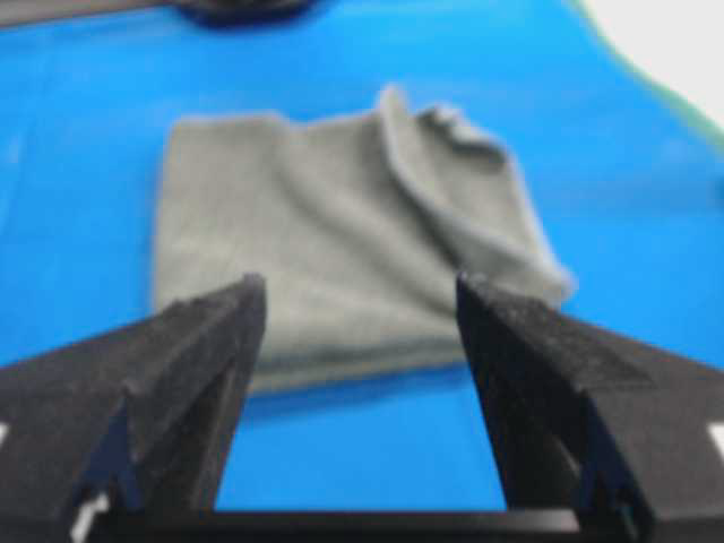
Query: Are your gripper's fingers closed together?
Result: No, they're apart.
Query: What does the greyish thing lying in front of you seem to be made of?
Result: Fabric.
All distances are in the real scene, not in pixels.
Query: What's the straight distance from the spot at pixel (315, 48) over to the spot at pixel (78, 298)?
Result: 348 millimetres
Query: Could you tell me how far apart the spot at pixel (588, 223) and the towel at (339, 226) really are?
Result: 161 millimetres
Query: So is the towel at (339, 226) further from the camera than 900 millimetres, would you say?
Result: no
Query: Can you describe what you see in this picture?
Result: A greyish, partly folded cloth lies on a bright blue surface, with two dark gripper fingers in the foreground.
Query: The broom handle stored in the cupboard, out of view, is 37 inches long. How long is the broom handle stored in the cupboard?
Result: 37 inches.
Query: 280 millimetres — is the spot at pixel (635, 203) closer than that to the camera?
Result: no
